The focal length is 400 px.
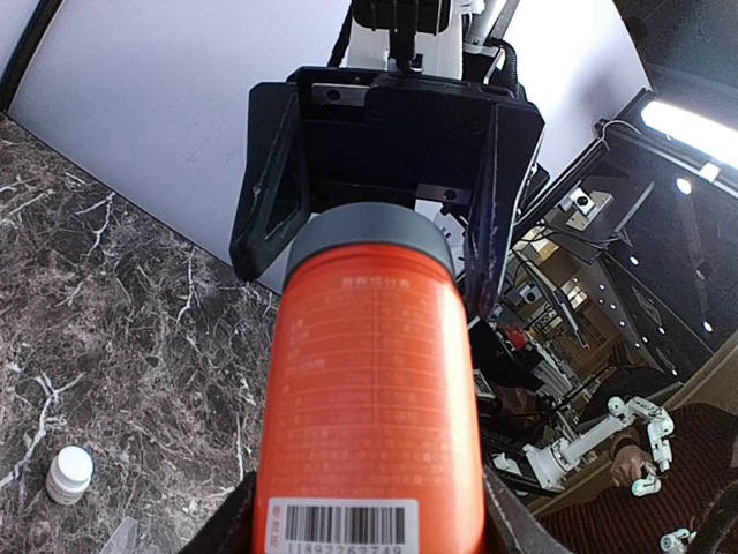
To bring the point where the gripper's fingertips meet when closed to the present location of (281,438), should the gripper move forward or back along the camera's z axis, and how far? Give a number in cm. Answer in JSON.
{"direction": "back", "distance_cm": 2.3}

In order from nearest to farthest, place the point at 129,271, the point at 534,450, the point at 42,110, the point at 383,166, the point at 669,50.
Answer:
1. the point at 383,166
2. the point at 129,271
3. the point at 42,110
4. the point at 534,450
5. the point at 669,50

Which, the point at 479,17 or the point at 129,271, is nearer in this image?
the point at 479,17

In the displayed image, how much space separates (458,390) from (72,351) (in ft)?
1.353

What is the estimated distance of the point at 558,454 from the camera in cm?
96.2

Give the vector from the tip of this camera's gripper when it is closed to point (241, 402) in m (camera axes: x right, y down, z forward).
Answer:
(-0.154, 0.104, 0.385)

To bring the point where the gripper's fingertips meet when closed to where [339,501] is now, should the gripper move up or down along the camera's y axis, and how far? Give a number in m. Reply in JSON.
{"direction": "up", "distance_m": 0.018}

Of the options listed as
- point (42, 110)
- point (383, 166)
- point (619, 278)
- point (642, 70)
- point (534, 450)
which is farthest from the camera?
point (619, 278)

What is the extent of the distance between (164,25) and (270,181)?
2.030 feet

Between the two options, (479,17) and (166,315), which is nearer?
(479,17)

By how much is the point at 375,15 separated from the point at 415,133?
51 millimetres

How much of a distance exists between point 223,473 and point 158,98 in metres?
0.591

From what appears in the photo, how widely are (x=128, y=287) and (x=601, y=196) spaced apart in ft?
3.062

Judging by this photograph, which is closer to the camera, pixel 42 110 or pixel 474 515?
pixel 474 515

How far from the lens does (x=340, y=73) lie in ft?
0.509

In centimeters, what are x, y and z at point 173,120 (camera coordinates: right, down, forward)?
(-32.4, -27.5, 60.0)

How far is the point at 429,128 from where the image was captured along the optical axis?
149mm

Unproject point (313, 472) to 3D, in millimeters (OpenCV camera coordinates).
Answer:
(-8, 33, 62)

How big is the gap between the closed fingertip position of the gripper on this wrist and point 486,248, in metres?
0.075

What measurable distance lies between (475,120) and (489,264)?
0.217ft

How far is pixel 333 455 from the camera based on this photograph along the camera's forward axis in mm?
62

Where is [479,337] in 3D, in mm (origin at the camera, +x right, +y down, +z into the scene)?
(1171, 575, 3732)

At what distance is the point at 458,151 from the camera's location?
0.508ft

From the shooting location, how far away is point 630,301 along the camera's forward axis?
16.211 feet

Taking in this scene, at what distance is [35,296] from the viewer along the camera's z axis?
332 mm

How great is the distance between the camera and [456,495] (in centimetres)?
6.1

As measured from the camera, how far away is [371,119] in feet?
0.501
